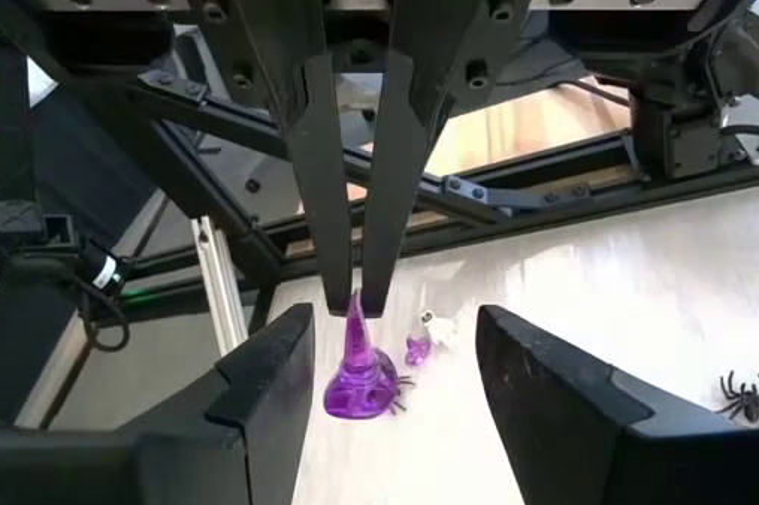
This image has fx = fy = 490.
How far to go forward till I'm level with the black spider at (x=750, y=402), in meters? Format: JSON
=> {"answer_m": 0.112}
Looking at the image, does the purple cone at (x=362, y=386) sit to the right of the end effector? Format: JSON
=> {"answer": false}
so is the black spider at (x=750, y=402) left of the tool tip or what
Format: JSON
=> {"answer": false}
